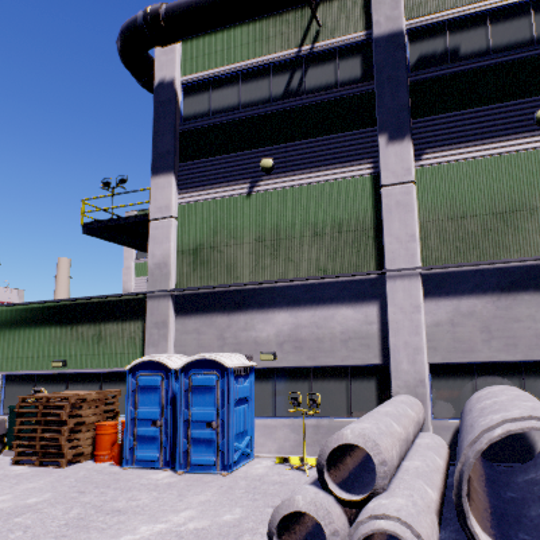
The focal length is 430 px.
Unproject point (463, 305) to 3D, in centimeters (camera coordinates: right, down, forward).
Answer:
(517, 93, 1081)

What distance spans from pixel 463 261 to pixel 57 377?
1443cm

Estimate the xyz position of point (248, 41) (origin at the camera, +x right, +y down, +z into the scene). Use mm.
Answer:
(-629, -7829, 15385)

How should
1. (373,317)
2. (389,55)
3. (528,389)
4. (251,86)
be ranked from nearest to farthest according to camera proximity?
(528,389), (373,317), (389,55), (251,86)

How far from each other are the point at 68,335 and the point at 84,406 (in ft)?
12.6

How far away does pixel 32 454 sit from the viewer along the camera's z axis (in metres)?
13.7

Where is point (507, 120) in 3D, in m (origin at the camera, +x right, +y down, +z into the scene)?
(6.50, -4.10, 11.17)

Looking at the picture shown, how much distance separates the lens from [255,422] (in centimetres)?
1278

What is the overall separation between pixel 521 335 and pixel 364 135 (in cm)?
728

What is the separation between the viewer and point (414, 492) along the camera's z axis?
5648mm

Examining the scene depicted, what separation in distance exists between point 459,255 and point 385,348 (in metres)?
3.24

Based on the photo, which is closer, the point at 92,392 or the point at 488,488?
the point at 488,488

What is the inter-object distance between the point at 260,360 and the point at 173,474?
3.73 m

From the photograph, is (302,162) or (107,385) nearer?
(302,162)

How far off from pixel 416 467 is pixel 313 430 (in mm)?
5537

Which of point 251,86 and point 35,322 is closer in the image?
point 251,86

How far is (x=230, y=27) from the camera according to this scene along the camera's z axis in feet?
51.9

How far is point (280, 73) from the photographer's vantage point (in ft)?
48.4

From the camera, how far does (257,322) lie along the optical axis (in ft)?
43.7

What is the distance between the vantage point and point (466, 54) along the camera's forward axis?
12117 millimetres

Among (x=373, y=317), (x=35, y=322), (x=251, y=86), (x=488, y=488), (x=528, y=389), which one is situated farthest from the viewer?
(x=35, y=322)

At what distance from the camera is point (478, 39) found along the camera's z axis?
12.0 metres

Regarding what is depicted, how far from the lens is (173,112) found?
52.3 ft
